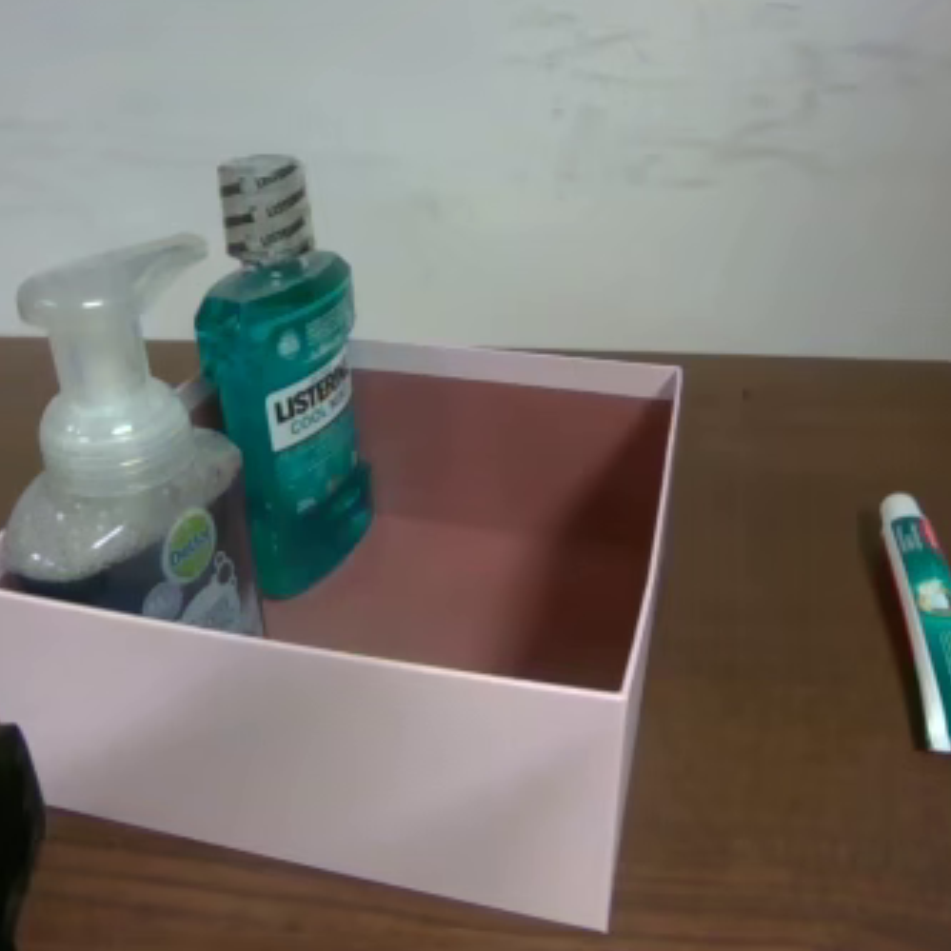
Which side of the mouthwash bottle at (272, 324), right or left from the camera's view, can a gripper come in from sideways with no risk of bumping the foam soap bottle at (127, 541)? right
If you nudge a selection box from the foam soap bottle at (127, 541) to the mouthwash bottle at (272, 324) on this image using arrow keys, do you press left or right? right
